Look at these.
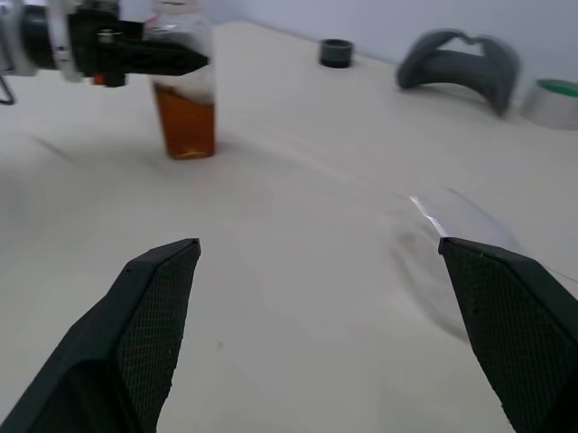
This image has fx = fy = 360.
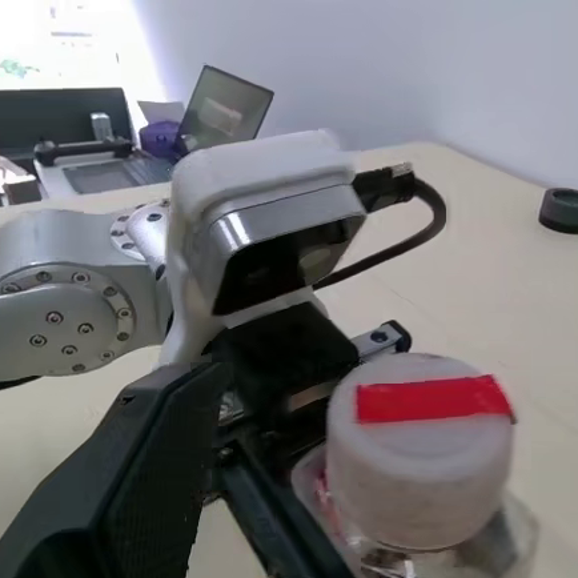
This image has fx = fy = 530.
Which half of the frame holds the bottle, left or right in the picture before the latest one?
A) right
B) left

B)

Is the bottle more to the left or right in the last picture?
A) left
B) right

B)

